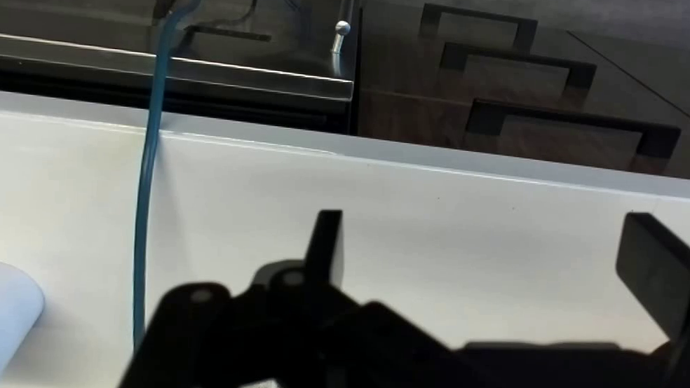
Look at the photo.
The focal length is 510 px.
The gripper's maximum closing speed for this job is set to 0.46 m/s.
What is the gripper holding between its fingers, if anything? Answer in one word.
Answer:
Nothing
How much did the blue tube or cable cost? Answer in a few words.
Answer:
Can't tell from the photo.
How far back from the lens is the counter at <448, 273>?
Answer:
About 41.9 cm.
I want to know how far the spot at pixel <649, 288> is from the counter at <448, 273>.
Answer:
About 28.3 cm.
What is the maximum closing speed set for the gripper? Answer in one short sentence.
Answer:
The gripper's maximum closing speed is 0.46 m/s.
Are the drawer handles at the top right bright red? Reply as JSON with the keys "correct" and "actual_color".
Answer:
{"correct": false, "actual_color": "black"}
